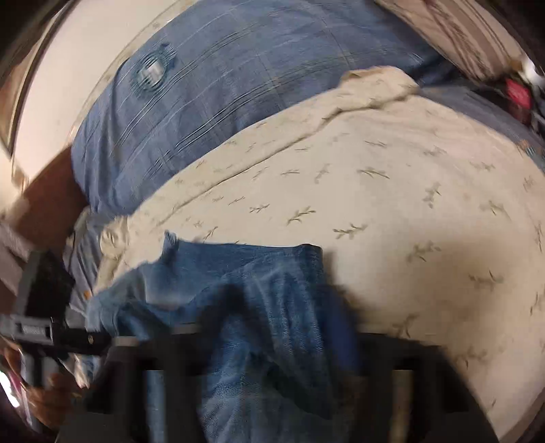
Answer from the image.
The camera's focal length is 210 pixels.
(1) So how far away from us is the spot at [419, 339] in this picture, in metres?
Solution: 0.082m
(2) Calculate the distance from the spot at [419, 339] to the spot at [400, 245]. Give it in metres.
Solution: 0.060m
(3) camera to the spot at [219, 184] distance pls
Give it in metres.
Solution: 0.312m
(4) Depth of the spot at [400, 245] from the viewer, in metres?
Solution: 0.118m
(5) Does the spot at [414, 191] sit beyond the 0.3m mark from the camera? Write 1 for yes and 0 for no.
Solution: 0
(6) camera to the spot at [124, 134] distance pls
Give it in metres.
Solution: 0.398m
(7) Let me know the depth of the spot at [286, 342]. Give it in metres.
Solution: 0.101m
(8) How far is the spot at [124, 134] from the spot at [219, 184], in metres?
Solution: 0.362m
